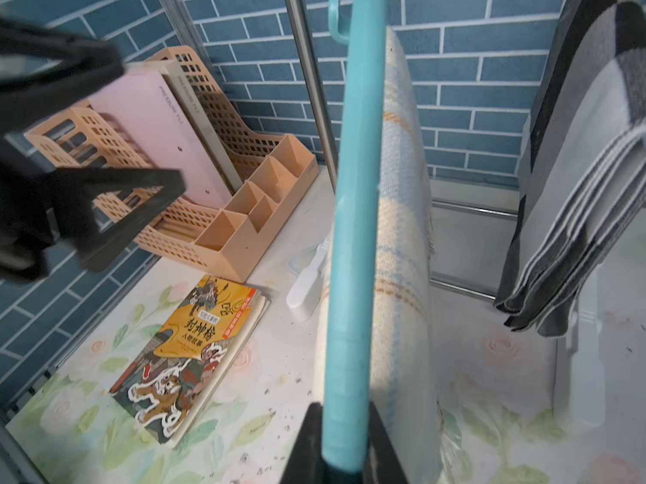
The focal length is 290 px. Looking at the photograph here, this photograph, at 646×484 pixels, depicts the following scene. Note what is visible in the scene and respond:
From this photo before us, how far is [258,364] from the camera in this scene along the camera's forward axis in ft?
1.451

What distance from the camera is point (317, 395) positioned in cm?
9.8

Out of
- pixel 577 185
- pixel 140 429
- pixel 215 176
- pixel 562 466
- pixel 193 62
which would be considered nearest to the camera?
pixel 577 185

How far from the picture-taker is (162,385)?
17.58 inches

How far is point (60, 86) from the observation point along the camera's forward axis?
10.8 cm

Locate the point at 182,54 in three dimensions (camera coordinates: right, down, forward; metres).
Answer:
(-0.302, -0.378, 0.650)

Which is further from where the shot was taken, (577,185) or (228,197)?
(228,197)

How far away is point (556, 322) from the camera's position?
0.897ft

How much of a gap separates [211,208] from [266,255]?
0.135m

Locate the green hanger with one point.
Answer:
(353, 204)

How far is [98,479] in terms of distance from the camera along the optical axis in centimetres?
39.5

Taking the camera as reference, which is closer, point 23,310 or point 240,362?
point 240,362

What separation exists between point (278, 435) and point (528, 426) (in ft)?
0.985

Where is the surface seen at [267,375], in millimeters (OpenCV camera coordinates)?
(-81, 184, 429)

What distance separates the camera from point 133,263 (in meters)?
0.688

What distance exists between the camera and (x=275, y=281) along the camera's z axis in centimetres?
53.6

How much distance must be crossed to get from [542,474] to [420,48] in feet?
1.877

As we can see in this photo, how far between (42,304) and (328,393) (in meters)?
0.732
